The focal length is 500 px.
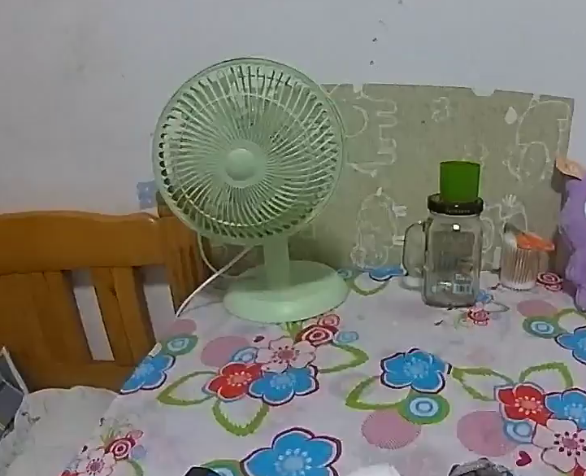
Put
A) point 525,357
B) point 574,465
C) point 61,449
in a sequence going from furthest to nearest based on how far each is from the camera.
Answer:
point 61,449, point 525,357, point 574,465

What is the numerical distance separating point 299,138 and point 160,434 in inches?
12.77

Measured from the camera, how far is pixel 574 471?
0.325 m

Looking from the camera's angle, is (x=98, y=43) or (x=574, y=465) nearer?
(x=574, y=465)

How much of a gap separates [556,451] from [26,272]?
926 mm

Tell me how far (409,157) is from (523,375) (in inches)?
14.83

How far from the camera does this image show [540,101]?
2.159 feet

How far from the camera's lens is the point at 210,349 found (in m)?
0.587

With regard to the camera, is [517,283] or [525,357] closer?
[525,357]

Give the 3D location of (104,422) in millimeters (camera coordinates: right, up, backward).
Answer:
(-203, -174, -465)

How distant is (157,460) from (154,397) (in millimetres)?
102

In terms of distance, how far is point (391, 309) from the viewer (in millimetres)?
640

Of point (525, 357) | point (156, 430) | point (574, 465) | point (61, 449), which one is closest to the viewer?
point (574, 465)

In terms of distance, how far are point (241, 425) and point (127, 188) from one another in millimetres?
516

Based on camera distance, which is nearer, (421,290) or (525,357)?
(525,357)

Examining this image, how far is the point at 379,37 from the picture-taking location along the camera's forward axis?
0.682 metres

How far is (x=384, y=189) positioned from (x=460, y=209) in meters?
0.173

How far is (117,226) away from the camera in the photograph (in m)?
0.810

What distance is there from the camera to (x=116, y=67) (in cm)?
76.7

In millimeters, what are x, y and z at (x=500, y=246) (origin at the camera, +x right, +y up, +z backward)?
(318, -8, -729)

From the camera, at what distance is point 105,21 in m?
0.747

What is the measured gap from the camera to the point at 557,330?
0.544m

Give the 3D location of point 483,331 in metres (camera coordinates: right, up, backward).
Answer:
(0.228, -0.111, -0.563)
